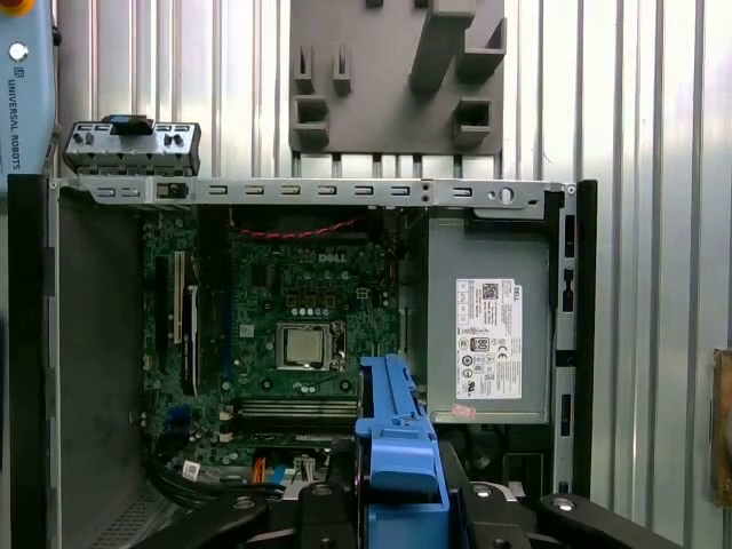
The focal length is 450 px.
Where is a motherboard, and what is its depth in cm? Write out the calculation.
Location: (263, 320)
Edges: (144, 337), (398, 335)
Apparent size = √((398 - 144)² + (337 - 335)²) = 254 px
Real size ≈ 24.2 cm
Depth = focal length · real size / apparent size = 450 · 24.2 / 254 = 42.9 cm
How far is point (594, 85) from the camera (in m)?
0.445
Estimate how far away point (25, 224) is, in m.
0.272
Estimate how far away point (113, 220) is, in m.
0.380
